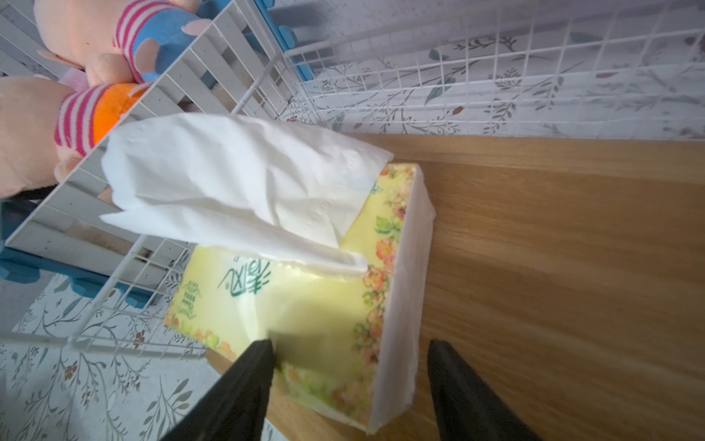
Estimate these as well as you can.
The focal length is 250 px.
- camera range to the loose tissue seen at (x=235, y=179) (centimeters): 11
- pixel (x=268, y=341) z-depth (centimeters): 9
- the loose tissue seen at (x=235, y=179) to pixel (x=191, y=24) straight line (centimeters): 24
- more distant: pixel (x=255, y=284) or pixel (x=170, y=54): pixel (x=170, y=54)
